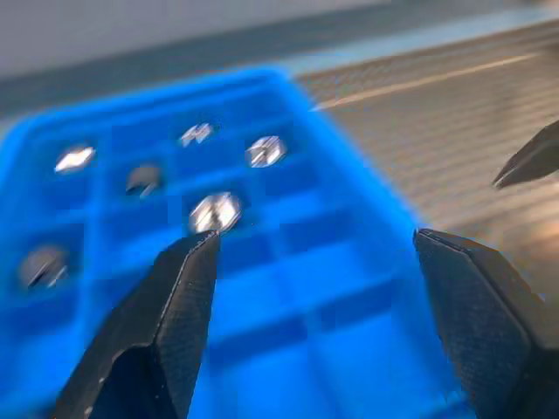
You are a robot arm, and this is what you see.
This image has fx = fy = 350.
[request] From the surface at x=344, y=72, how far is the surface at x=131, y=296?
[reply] About 16.0 in
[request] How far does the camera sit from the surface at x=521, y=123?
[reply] About 12.9 in
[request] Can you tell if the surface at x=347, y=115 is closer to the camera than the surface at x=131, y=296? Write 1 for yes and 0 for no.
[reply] 0
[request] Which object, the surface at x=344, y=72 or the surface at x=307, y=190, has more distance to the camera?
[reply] The surface at x=344, y=72
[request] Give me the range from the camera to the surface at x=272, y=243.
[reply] About 8.2 in
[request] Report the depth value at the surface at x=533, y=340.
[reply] About 2.3 in
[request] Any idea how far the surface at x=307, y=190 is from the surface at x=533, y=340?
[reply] About 8.1 in
